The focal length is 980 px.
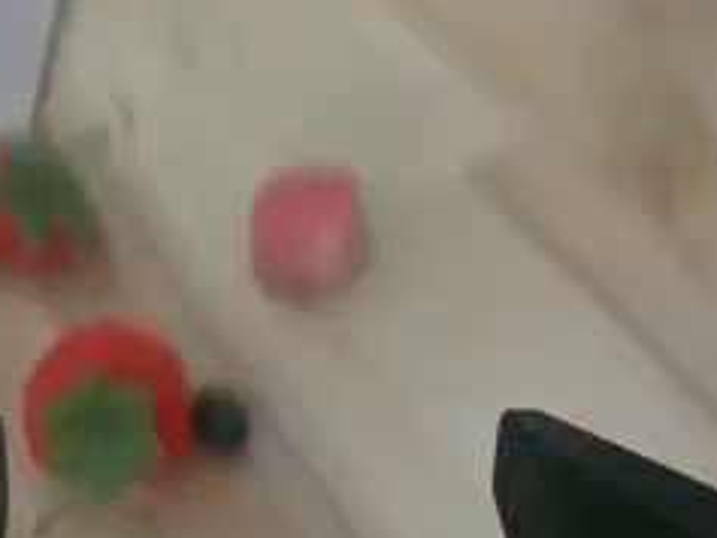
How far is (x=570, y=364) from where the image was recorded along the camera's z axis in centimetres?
23.8

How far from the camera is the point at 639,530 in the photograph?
8.5cm

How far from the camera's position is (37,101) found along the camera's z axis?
28.5 centimetres

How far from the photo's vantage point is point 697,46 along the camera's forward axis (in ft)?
0.902

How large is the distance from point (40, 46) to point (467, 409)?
0.170 metres

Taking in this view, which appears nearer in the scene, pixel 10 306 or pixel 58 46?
pixel 10 306

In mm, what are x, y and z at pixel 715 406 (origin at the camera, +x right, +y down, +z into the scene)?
(76, 30, 232)

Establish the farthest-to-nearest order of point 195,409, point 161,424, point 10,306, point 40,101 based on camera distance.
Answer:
1. point 40,101
2. point 10,306
3. point 195,409
4. point 161,424

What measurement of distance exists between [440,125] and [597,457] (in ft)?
0.597

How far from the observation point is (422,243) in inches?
10.04

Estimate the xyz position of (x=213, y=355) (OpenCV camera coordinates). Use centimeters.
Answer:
(-3.7, 2.2, 24.5)

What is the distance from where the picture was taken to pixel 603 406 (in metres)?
0.234

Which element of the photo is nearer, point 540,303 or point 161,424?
point 161,424

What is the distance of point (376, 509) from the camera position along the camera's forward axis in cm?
22.6

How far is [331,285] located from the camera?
25.0cm

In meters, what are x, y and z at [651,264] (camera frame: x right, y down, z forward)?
(0.067, -0.001, 0.248)

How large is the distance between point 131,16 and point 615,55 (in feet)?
0.455

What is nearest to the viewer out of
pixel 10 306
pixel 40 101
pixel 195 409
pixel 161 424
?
pixel 161 424

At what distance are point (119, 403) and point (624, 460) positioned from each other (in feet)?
0.437

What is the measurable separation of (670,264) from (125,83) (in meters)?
0.155

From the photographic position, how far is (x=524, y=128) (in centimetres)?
26.8

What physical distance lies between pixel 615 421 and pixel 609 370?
0.040 ft

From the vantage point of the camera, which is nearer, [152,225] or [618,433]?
[618,433]
